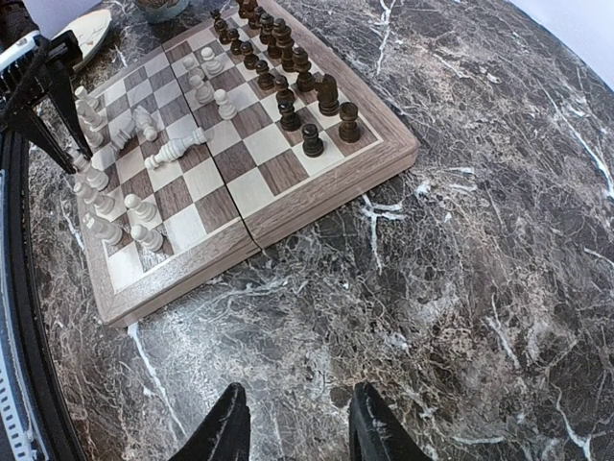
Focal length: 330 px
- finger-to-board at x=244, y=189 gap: 18 centimetres
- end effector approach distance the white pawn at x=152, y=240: 14 centimetres
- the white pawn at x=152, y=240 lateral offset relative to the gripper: 11 centimetres left
